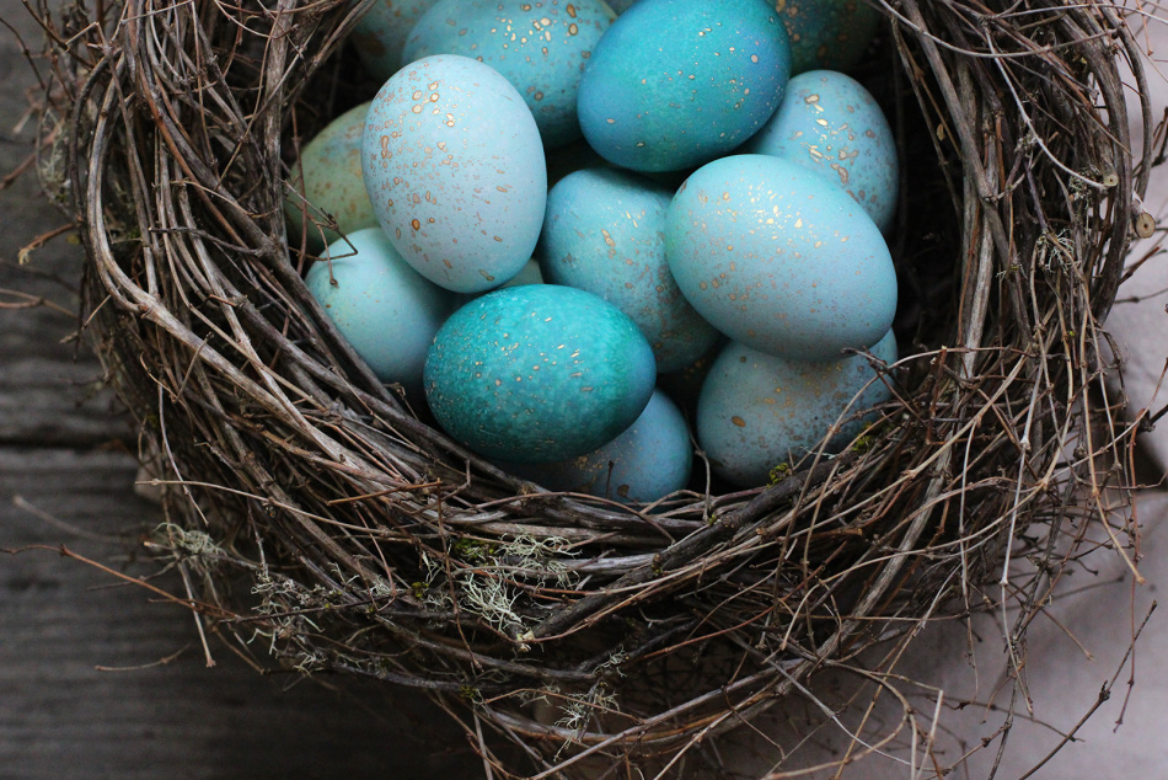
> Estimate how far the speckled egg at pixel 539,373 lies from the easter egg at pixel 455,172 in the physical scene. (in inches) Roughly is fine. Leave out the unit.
2
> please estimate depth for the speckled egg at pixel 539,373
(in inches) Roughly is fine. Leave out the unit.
12
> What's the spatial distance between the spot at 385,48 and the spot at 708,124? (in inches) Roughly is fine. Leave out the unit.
4
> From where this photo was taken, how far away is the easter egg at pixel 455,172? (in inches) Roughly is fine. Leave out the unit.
13
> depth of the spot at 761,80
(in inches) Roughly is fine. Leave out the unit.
13
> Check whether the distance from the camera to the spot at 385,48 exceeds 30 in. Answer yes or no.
no
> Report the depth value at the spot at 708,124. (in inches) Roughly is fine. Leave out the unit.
13
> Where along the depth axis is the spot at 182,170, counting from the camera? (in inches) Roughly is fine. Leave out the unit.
13
